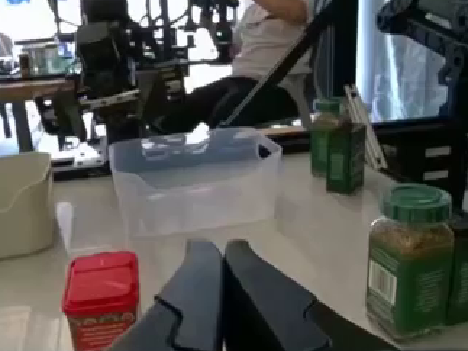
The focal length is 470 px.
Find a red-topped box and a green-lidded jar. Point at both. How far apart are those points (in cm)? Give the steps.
Red-topped box: at (103, 293), depth ≈ 31.3 cm
Green-lidded jar: at (409, 266), depth ≈ 31.9 cm
Offset in the image plane ≈ 20.8 cm
Depth offset = 31.9 − 31.3 = 0.6 cm
Total distance = √(offset in the image plane² + depth offset²) = √(20.8² + 0.6²) = 20.8 cm
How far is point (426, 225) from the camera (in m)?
0.317
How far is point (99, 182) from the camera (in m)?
0.739
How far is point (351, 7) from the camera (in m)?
0.721
